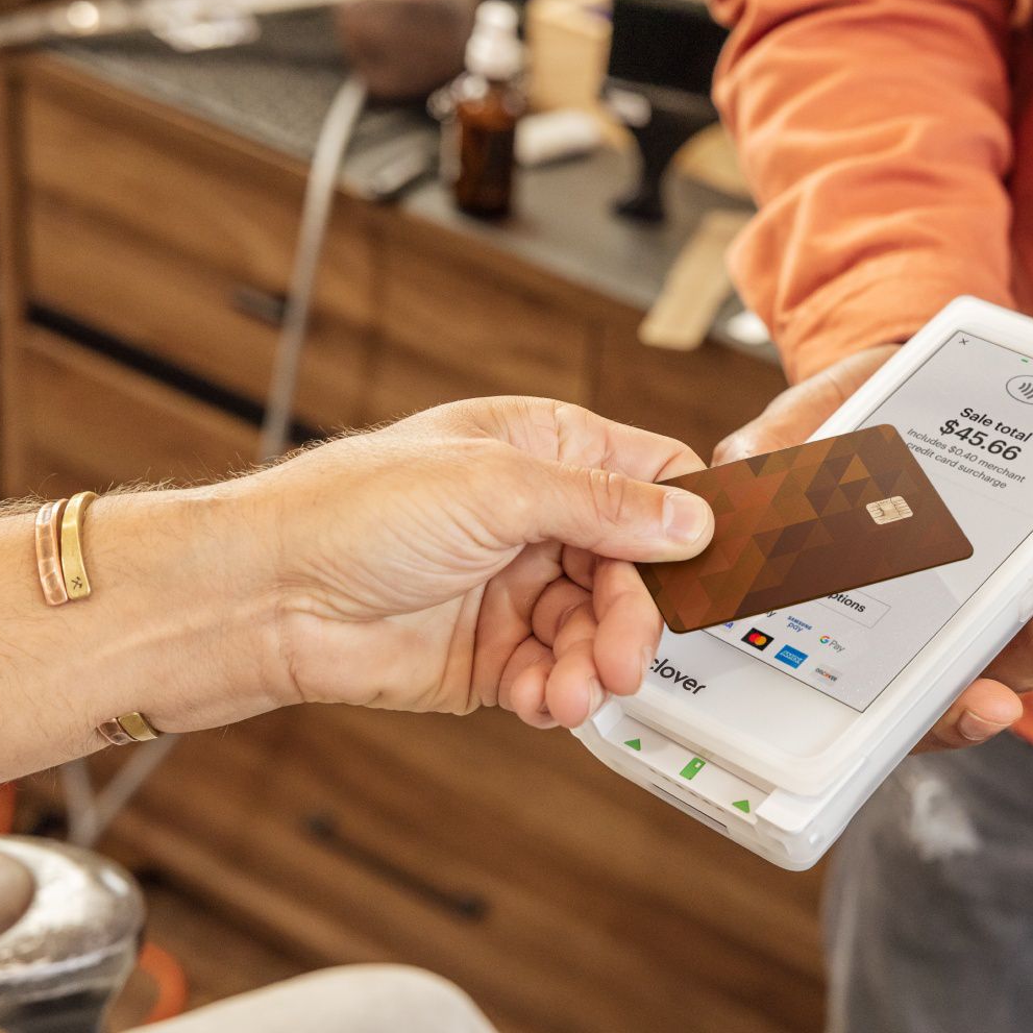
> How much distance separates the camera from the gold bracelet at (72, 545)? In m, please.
Somewhere near 0.609 m.
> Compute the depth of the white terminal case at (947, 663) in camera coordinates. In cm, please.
The depth is 59.0 cm.
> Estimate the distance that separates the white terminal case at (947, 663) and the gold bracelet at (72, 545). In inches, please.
Best guess: 9.6 in.
